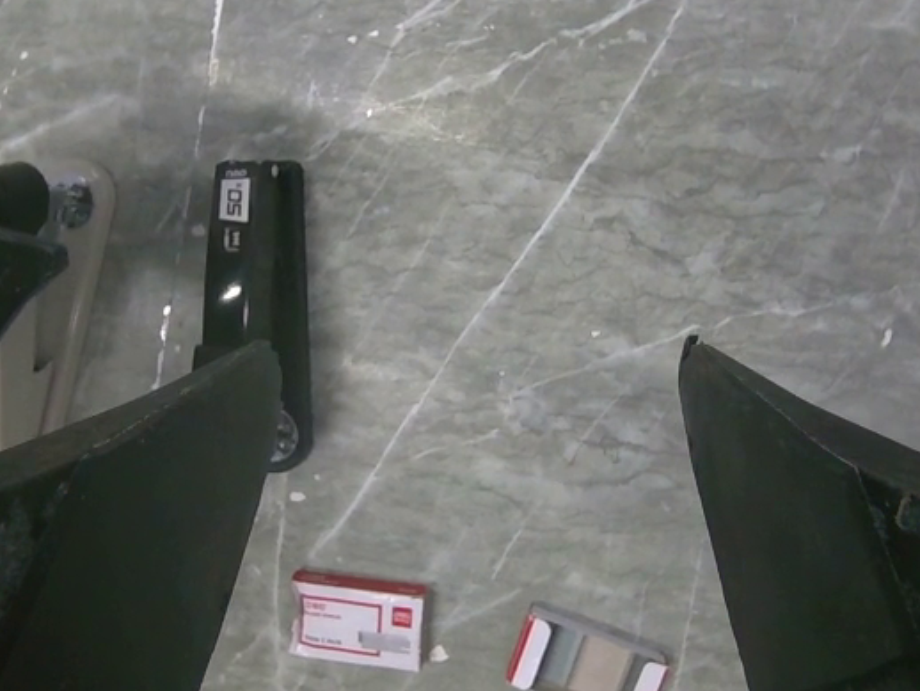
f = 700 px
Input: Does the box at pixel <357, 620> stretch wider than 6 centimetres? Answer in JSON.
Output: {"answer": false}
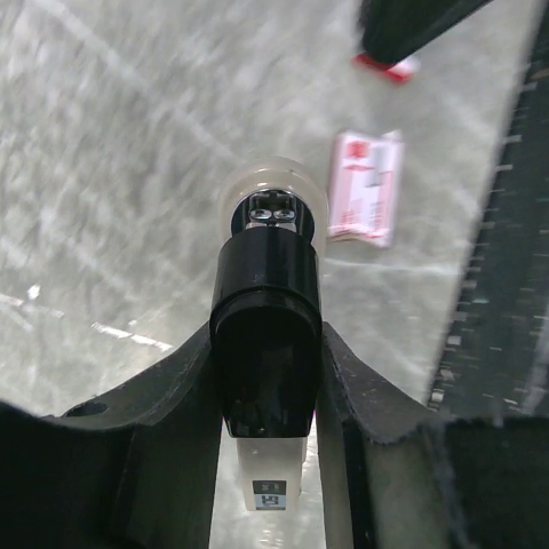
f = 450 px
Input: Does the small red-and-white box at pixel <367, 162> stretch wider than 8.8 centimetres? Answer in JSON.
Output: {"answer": false}
